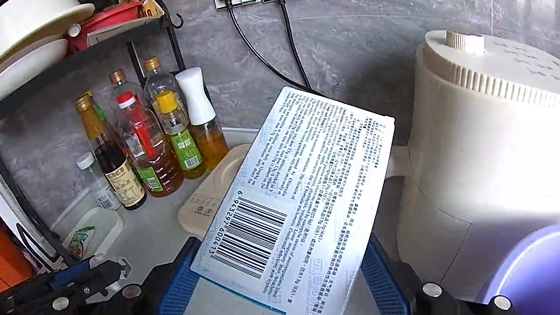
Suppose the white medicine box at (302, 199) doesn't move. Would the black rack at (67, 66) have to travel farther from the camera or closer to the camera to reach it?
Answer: closer
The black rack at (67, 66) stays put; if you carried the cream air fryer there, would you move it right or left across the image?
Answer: left
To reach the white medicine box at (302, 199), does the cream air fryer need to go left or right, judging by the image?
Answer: left
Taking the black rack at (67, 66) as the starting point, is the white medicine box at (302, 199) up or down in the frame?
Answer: down
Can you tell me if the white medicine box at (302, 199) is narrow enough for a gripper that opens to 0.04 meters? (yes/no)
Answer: no
